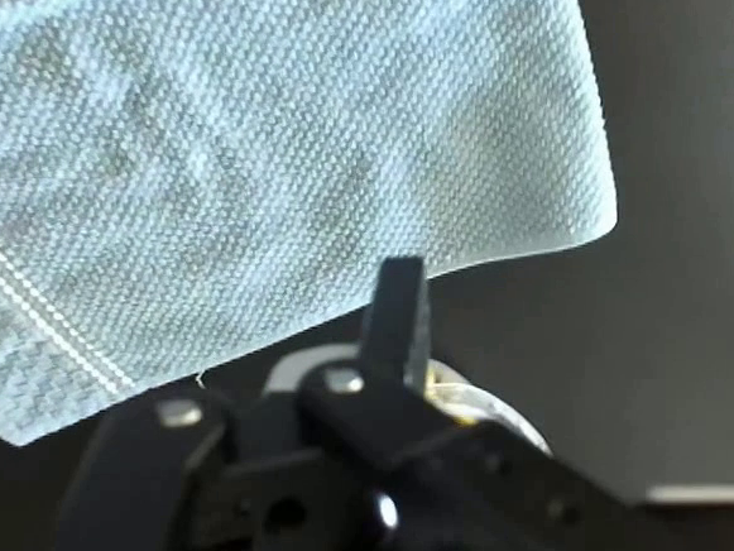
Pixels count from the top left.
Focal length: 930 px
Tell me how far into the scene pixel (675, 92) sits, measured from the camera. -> Approximately 425 millimeters.
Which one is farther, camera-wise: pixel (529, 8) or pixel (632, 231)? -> Pixel (632, 231) is the more distant one.
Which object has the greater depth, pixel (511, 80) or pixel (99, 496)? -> It's pixel (511, 80).
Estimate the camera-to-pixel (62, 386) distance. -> Approximately 482 millimeters.
